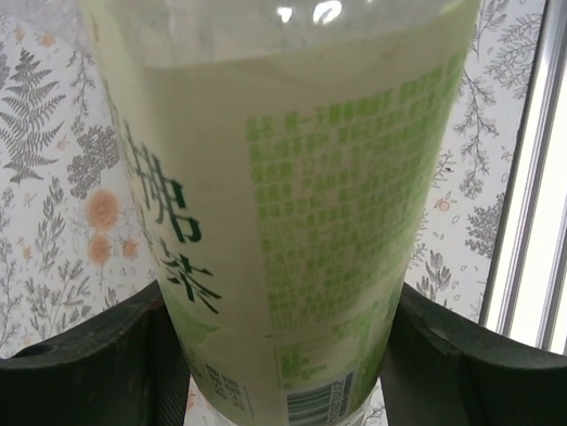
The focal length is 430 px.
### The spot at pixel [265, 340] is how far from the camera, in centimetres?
7.5 centimetres

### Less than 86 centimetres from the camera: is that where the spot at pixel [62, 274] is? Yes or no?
yes

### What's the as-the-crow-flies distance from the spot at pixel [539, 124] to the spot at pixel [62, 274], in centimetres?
48.4 centimetres

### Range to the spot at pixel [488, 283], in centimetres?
34.4 centimetres

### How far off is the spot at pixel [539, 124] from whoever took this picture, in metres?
0.341 metres

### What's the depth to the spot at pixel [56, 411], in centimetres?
6.0 centimetres

